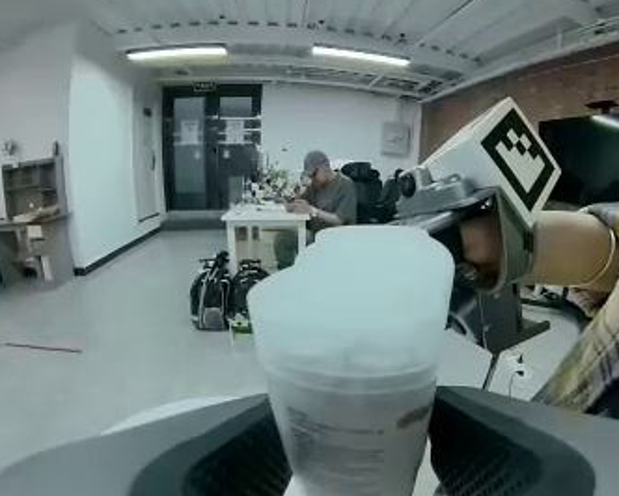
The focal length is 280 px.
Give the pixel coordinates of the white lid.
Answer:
[353,278]

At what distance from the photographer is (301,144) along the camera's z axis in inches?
185.82

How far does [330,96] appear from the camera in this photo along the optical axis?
177.92 inches

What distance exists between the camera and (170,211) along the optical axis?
5.01 m

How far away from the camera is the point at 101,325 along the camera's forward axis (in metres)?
1.90

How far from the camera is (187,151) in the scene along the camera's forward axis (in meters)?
4.78

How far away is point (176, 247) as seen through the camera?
151.56 inches

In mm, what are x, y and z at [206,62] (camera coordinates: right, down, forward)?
(-1601, -2721, 3740)

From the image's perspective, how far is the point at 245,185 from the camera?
2.56 m

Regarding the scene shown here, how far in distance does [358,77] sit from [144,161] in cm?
370.3

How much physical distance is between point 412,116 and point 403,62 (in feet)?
6.05

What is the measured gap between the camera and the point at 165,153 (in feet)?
15.52

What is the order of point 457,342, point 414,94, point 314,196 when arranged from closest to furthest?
1. point 457,342
2. point 314,196
3. point 414,94

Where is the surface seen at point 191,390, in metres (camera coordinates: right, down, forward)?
(-0.639, 0.738, 1.368)

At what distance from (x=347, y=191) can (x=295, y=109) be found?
3184 mm

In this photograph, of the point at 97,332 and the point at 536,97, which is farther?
the point at 536,97

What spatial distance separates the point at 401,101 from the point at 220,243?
389.1cm
